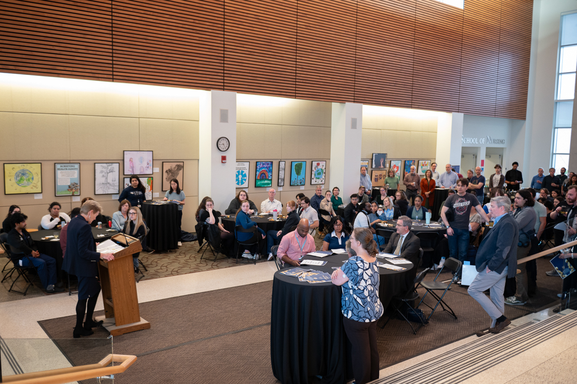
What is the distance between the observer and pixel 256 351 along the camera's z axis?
4965mm

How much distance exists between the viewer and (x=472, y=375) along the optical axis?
12.4ft

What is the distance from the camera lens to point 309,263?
5445 mm

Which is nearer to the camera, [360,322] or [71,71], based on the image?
[360,322]

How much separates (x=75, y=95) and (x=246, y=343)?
7.10 metres

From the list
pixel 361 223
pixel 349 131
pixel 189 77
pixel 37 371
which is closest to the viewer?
pixel 37 371

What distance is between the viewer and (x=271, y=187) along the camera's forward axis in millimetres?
12594

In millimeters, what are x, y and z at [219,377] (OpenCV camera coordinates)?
(-710, 1907, 4363)

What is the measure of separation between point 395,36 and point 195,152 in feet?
24.8

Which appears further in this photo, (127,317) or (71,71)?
(71,71)

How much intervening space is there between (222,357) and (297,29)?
30.6 ft

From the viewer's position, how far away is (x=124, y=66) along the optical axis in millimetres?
9148

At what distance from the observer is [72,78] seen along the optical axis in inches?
343

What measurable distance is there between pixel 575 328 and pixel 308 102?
31.7 ft

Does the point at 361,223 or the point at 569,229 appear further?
the point at 361,223

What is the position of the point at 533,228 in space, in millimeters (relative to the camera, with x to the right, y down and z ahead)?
(3745, 559, 6473)

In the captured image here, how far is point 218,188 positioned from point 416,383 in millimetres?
7633

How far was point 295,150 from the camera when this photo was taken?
13000 millimetres

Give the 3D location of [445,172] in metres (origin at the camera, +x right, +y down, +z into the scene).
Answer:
(5.36, -0.67, 14.43)

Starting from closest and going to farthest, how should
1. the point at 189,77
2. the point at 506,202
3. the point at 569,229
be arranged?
the point at 506,202
the point at 569,229
the point at 189,77

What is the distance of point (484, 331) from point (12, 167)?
29.9 ft

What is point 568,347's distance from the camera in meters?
4.35

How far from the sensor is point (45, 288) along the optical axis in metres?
6.72
